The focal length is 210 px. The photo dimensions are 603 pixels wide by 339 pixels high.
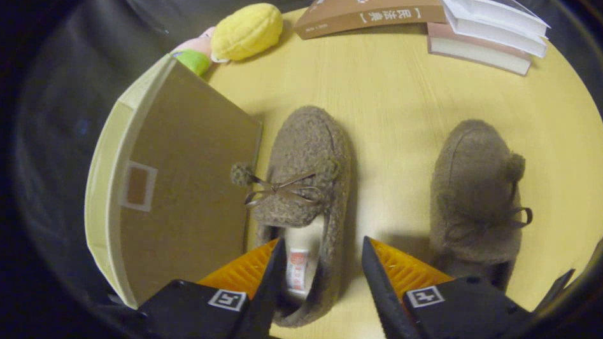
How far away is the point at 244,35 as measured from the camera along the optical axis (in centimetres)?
29.6

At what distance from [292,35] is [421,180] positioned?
1.343ft

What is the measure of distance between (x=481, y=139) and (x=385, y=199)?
0.109 m

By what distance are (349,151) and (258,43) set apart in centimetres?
30.4

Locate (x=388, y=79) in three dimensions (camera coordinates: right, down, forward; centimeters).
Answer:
(10.9, -13.4, 23.0)

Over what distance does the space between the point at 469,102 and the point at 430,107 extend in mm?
55

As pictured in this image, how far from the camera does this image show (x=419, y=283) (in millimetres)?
73

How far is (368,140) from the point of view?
0.214 meters

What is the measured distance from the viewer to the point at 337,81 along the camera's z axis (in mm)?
261

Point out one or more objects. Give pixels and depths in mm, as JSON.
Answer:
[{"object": "brown book", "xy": [369, 9], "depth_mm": 216}, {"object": "wooden table", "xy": [391, 96], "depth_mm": 219}, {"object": "storage box", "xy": [169, 191], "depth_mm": 158}, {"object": "yellow plush toy", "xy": [246, 31], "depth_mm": 291}]

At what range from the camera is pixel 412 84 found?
0.213 m

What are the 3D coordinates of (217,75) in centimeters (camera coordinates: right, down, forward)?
(-20.0, -24.2, 40.8)

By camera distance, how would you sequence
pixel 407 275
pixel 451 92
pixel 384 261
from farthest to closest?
1. pixel 451 92
2. pixel 384 261
3. pixel 407 275

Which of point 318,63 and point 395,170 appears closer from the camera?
point 395,170

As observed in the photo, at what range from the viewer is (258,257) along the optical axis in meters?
0.117

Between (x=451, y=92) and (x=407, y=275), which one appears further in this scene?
(x=451, y=92)

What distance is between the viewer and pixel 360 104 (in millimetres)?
234

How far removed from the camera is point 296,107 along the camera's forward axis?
0.273 metres
